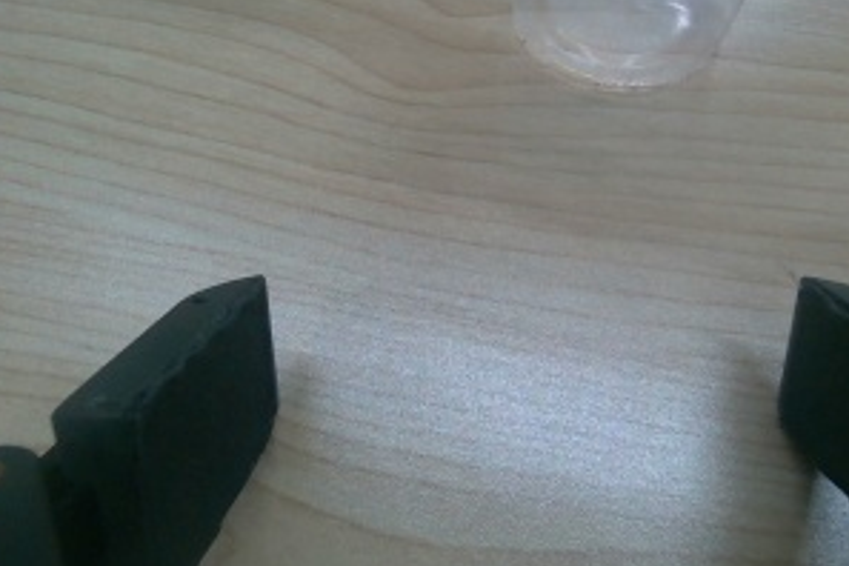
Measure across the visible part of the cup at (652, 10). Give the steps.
Physical size ≈ 5.0 cm
Edge pixels: (513, 10), (738, 10)
Apparent size = 738 − 513 = 225 px
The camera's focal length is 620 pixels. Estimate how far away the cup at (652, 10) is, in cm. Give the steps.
Depth = focal length × physical size ÷ apparent size = 620 × 5.0 ÷ 225 = 13.8 cm
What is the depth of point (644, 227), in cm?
11.8
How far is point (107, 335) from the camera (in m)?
0.11
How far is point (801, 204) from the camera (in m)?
0.12
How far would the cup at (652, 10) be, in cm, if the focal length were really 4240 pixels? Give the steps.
Depth = focal length × physical size ÷ apparent size = 4240 × 5.0 ÷ 225 = 94.2 cm
